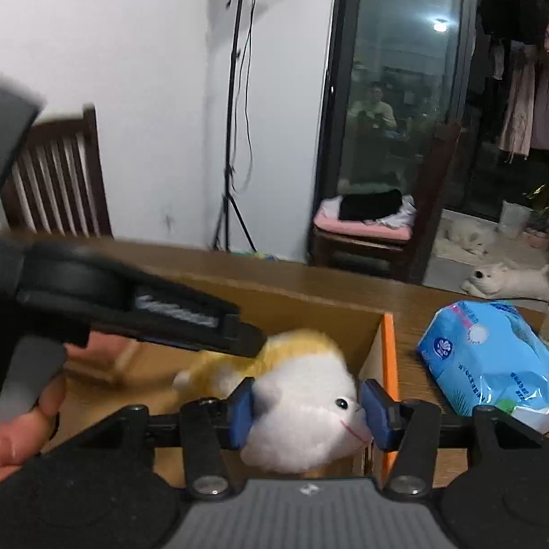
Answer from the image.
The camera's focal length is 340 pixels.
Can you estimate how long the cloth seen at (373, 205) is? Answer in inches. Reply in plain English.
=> About 10.5in, I think.
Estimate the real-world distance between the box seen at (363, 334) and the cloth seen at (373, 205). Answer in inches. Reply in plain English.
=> The distance is about 47.5in.
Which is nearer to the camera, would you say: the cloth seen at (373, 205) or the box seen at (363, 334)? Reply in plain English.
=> Should be the box.
